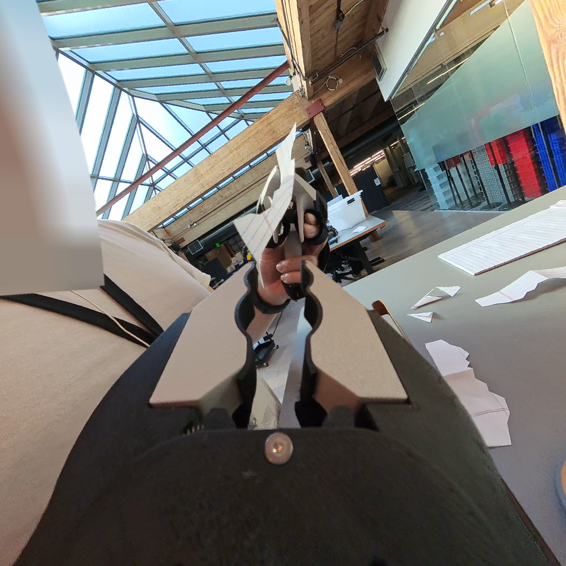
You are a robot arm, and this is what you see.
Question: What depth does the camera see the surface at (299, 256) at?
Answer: Around 28 cm.

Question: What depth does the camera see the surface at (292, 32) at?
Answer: Around 312 cm.

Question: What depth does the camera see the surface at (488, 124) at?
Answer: Around 270 cm.

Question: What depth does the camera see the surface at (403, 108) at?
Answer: Around 425 cm.

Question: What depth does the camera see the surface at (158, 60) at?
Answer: Around 473 cm.

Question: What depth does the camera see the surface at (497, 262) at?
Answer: Around 34 cm.

